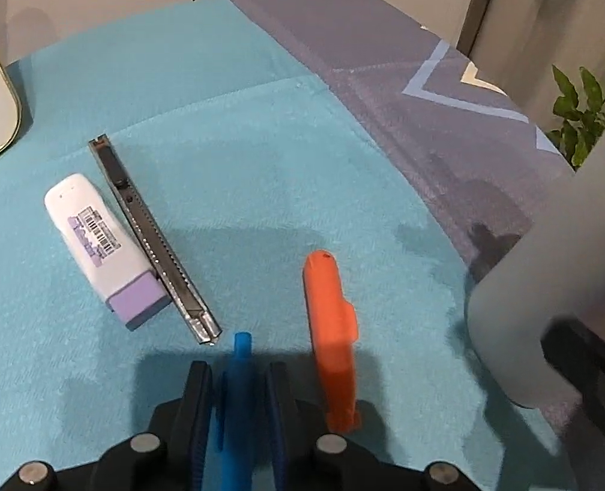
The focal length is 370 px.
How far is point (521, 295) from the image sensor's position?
0.109m

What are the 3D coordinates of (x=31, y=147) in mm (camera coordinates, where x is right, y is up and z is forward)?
(-159, 65, 172)

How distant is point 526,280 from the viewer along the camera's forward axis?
0.350ft

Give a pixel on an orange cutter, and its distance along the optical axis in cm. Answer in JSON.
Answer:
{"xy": [331, 346], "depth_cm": 12.2}

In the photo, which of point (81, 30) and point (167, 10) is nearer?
point (167, 10)

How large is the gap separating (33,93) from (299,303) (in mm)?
246

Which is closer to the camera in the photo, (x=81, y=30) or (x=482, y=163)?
(x=482, y=163)

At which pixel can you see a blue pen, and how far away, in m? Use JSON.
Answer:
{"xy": [236, 489], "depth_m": 0.097}

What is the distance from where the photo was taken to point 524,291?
4.23 inches

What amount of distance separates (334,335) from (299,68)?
0.180 metres

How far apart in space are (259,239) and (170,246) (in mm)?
37

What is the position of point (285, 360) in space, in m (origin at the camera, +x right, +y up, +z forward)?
(-0.006, -0.041, 0.127)

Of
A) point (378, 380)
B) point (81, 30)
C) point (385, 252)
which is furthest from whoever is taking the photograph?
point (81, 30)

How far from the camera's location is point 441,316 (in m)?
0.143

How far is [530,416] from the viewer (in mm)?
122

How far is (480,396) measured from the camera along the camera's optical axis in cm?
12.6

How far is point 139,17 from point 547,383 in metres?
0.388

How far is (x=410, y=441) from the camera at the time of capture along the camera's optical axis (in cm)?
11.5

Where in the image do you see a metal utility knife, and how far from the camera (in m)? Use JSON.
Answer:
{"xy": [150, 244], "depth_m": 0.142}

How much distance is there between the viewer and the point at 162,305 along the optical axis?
0.129m
